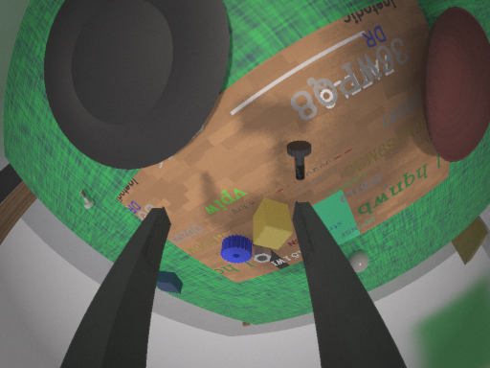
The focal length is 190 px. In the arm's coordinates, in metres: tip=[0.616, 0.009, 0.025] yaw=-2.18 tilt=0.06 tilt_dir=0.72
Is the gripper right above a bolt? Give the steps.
Bolt: at (299, 151)
Spot straight below the gripper: (238, 146)
Error right in the picture: about 0.057 m
Error up in the picture: about 0.006 m (as if seen from straight overhead; perspective puts the point's pixel below the landing spot)
Picture right, in the arm's axes = (cos(yaw), sin(yaw)) = (cos(-2.18), sin(-2.18)) = (-0.572, -0.820)
Picture up, in the arm's axes = (-sin(yaw), cos(yaw)) = (0.820, -0.572)
Move = error right * picture right + error up * picture up = 0.057 * (-0.572, -0.820) + 0.006 * (0.820, -0.572) = (-0.028, -0.050) m
New position = tip + move = (0.616, 0.009) + (-0.028, -0.050) = (0.588, -0.041) m
Distance to move = sqrt((-0.028)^2 + (-0.050)^2) = 0.057 m
Lined up (within 0.02 m)? 0.057 >= 0.02, so no
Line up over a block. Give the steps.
Block: at (271, 224)
Spot straight below the gripper: (238, 146)
Error right in the picture: about 0.034 m
Error up in the picture: about -0.068 m
Picture right, in the arm's axes = (cos(yaw), sin(yaw)) = (cos(-2.18), sin(-2.18)) = (-0.572, -0.820)
Picture up, in the arm's axes = (-sin(yaw), cos(yaw)) = (0.820, -0.572)
Move = error right * picture right + error up * picture up = 0.034 * (-0.572, -0.820) + (-0.068) * (0.820, -0.572) = (-0.075, 0.011) m
New position = tip + move = (0.616, 0.009) + (-0.075, 0.011) = (0.541, 0.020) m
Distance to move = sqrt((-0.075)^2 + 0.011^2) = 0.076 m
Lined up to begin with (within 0.02 m)? 0.076 >= 0.02, so no
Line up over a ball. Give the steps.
Ball: at (359, 261)
Spot straight below the gripper: (238, 146)
Error right in the picture: about 0.204 m
Error up in the picture: about -0.198 m
Picture right, in the arm's axes = (cos(yaw), sin(yaw)) = (cos(-2.18), sin(-2.18)) = (-0.572, -0.820)
Picture up, in the arm's axes = (-sin(yaw), cos(yaw)) = (0.820, -0.572)
Move = error right * picture right + error up * picture up = 0.204 * (-0.572, -0.820) + (-0.198) * (0.820, -0.572) = (-0.279, -0.054) m
New position = tip + move = (0.616, 0.009) + (-0.279, -0.054) = (0.337, -0.045) m
Distance to move = sqrt((-0.279)^2 + (-0.054)^2) = 0.284 m
Lined up to begin with (within 0.02 m)? 0.284 >= 0.02, so no
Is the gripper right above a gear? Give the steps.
Gear: at (236, 247)
Spot straight below the gripper: (238, 146)
Error right in the picture: about -0.008 m
Error up in the picture: about -0.139 m
Picture right, in the arm's axes = (cos(yaw), sin(yaw)) = (cos(-2.18), sin(-2.18)) = (-0.572, -0.820)
Picture up, in the arm's axes = (-sin(yaw), cos(yaw)) = (0.820, -0.572)
Move = error right * picture right + error up * picture up = -0.008 * (-0.572, -0.820) + (-0.139) * (0.820, -0.572) = (-0.109, 0.086) m
New position = tip + move = (0.616, 0.009) + (-0.109, 0.086) = (0.507, 0.095) m
Distance to move = sqrt((-0.109)^2 + 0.086^2) = 0.139 m
Lined up (within 0.02 m)? 0.139 >= 0.02, so no
